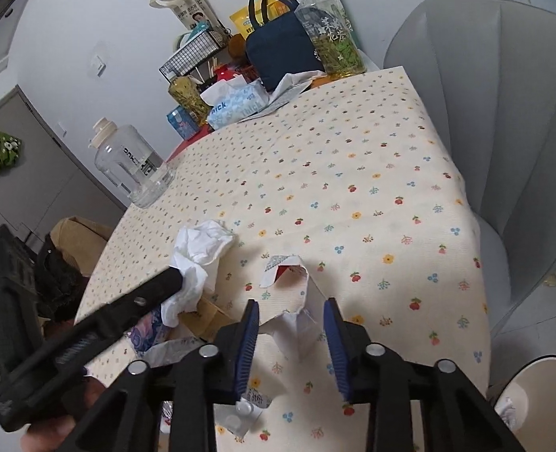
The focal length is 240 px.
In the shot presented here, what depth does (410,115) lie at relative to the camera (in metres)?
0.246

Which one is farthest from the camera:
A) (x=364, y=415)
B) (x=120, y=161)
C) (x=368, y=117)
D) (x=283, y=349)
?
(x=120, y=161)

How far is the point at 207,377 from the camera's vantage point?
0.207 feet

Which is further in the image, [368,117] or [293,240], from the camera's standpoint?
[368,117]

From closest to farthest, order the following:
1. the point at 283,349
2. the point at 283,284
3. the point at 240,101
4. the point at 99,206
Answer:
the point at 283,349 < the point at 283,284 < the point at 240,101 < the point at 99,206

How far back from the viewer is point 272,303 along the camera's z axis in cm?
17.6

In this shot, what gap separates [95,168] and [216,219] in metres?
1.754

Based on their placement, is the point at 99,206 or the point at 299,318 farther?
the point at 99,206

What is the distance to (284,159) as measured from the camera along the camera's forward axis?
30.3 cm

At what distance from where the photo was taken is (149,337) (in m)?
0.192

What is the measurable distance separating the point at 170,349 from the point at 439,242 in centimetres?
20.9

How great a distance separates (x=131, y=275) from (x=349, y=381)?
37.6cm

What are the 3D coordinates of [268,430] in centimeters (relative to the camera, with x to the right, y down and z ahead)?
(-0.8, 12.7, 11.2)

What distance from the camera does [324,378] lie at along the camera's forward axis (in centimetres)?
12.2

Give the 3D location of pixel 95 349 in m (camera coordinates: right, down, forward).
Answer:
(-0.087, 0.056, 0.080)

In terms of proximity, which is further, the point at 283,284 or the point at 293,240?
the point at 293,240

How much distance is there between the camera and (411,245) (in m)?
0.149

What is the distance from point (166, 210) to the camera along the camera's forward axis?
1.325 ft

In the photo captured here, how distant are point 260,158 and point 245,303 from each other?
0.713 ft

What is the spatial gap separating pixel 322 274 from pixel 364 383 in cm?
11.4

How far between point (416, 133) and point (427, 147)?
0.030 meters

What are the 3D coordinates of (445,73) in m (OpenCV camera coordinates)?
(0.311, -0.301, 0.313)

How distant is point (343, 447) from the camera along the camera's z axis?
3.45 inches
